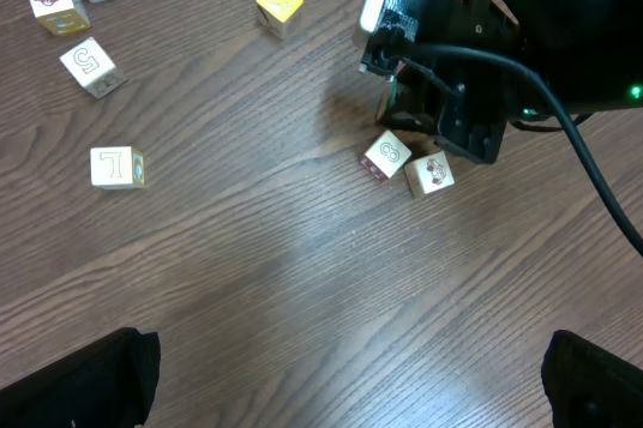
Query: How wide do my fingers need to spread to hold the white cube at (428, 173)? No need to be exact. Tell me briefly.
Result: The white cube at (428, 173) is approximately 4 centimetres in width.
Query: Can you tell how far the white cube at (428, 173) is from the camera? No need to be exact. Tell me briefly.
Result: The white cube at (428, 173) has a depth from the camera of 33 centimetres.
